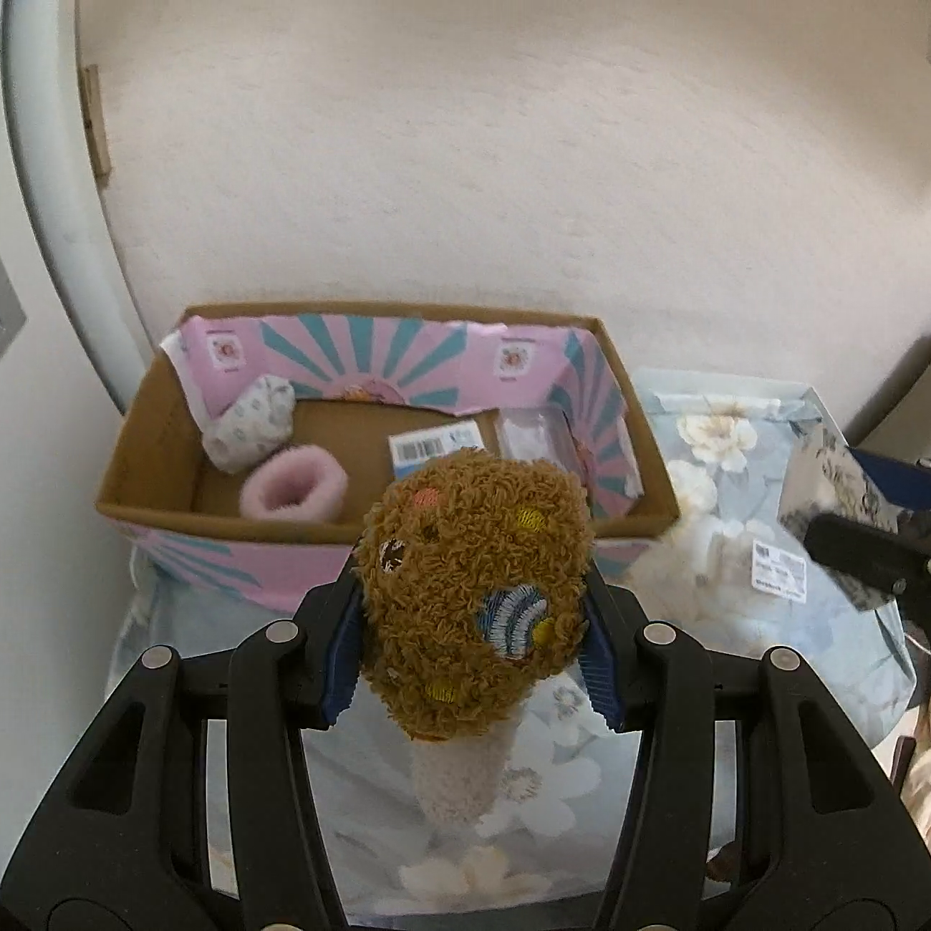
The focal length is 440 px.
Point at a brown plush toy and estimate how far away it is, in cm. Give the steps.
Position in the image: (473, 554)
Opposite edges: (365, 601), (582, 587)
Size in pixels = sqrt((582 - 365)^2 + (601 - 587)^2) = 217 px
True size: about 5.0 cm
Distance = focal length * true size / size in pixels = 440 * 5.0 / 217 = 10.1 cm
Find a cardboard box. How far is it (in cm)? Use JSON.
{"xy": [162, 493], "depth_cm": 23.6}
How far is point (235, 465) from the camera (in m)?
0.285
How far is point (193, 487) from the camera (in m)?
0.276
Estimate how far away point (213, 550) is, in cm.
19.7
